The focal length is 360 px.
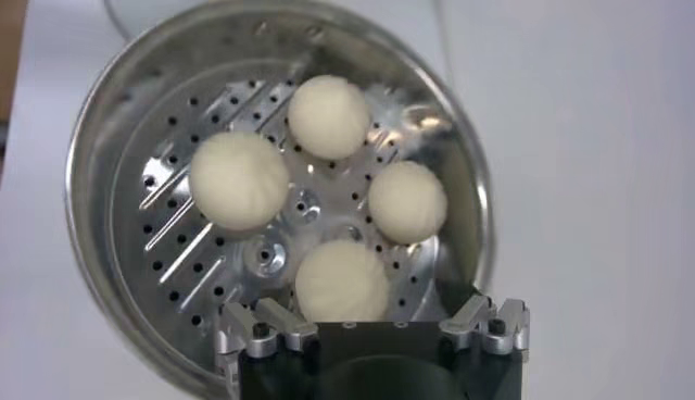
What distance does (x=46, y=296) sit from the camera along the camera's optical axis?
1.133ft

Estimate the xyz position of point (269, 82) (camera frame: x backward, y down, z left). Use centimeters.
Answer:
(-32.9, -11.5, 7.4)

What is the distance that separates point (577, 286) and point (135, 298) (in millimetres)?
455

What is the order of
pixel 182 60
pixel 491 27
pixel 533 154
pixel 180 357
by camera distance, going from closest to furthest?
pixel 180 357 < pixel 182 60 < pixel 533 154 < pixel 491 27

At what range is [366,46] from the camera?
0.312 metres

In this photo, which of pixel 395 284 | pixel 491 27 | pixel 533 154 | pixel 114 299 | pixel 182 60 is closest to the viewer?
pixel 114 299

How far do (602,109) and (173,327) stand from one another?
496 millimetres

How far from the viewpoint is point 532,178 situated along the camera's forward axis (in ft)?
1.633

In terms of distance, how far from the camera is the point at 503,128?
54.9 centimetres

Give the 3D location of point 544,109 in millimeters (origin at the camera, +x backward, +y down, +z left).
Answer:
(-485, -133, -265)

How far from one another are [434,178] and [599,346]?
11.02 inches

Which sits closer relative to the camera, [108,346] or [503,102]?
[108,346]

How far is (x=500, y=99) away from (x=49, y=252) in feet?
1.999

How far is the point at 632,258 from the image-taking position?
1.244 feet

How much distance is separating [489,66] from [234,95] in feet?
1.430

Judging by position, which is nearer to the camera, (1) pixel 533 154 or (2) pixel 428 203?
(2) pixel 428 203

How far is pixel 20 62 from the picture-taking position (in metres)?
0.393

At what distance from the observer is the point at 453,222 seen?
325 millimetres

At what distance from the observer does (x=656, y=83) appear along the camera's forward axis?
38.7 centimetres

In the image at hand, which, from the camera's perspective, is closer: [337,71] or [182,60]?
[182,60]

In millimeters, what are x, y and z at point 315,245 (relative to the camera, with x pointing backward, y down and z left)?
(-302, 32, 29)

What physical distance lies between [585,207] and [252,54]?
0.408 metres

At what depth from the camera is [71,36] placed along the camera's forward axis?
1.377ft
